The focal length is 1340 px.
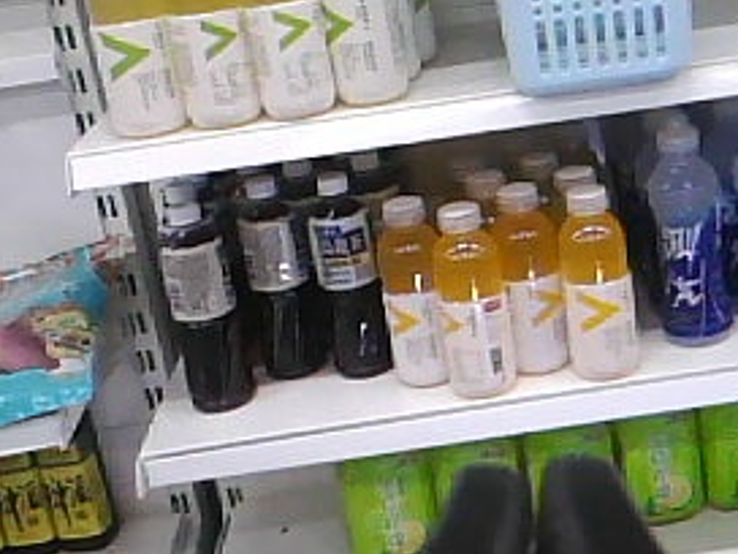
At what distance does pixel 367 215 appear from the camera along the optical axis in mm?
1341

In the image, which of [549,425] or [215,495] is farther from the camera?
[215,495]

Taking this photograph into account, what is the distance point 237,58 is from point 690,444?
657 mm

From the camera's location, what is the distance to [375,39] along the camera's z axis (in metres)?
1.161

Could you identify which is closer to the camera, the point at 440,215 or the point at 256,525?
the point at 440,215

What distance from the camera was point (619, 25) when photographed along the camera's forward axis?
109.6 centimetres

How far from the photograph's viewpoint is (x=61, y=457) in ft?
5.315

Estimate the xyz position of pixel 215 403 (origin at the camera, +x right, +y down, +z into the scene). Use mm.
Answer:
(-149, 124, 1358)

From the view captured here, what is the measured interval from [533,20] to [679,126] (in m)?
0.226

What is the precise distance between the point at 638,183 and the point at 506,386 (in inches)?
10.20

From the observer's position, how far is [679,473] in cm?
145.8

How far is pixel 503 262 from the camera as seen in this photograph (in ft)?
4.152

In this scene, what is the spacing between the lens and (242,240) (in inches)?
53.47

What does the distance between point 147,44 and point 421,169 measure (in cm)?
33.6

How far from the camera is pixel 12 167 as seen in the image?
5.098 ft

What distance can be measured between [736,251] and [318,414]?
0.444m

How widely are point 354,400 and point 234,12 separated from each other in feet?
1.314

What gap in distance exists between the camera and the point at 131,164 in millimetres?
1190

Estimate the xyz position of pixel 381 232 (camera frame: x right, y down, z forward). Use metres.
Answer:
(0.012, -0.045, 1.351)

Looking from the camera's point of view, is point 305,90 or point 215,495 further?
point 215,495

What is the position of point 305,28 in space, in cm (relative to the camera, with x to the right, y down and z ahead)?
(-5.4, -21.3, 115.3)
